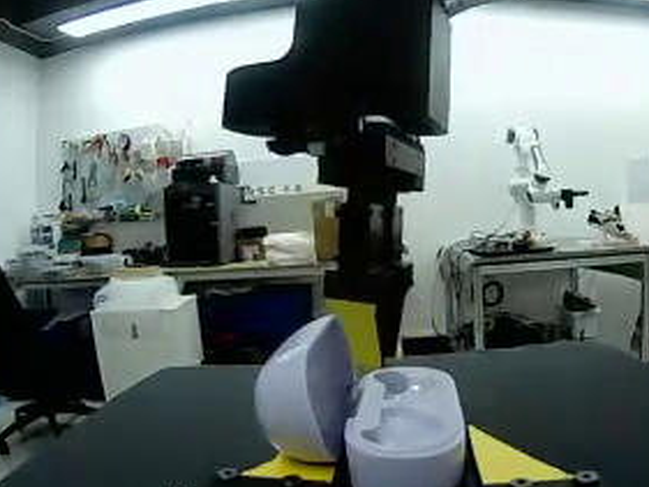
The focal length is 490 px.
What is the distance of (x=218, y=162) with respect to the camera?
9.352 ft

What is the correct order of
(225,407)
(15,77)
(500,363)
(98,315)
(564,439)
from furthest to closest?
(15,77)
(98,315)
(500,363)
(225,407)
(564,439)

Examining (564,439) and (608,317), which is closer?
(564,439)

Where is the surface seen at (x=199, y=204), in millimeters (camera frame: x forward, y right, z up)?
(2750, -724, 223)

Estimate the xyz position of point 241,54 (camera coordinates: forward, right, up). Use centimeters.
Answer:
(323.6, -62.3, 132.0)

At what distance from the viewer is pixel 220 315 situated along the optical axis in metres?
2.780

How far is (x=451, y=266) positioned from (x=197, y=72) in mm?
2217

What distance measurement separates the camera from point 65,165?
11.312 feet

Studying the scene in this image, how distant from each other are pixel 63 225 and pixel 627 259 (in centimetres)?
372.3

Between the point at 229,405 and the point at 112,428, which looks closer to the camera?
the point at 112,428

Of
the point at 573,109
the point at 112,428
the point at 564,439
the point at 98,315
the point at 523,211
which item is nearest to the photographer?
the point at 564,439

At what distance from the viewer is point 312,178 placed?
3122 mm

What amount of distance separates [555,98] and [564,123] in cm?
18.7

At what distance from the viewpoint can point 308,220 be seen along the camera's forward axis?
3023mm

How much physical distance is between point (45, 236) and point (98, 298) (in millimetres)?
1620

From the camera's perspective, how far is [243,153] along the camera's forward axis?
10.538 feet

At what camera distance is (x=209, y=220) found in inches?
108.11

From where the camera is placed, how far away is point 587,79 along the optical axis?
2.848m

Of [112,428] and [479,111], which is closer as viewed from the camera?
[112,428]

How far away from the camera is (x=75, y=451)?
1.383 feet

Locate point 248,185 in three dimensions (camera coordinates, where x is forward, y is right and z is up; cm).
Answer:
(317.7, -50.7, 37.6)

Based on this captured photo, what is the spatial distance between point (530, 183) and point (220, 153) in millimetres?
1835

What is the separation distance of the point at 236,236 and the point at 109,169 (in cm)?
126.2
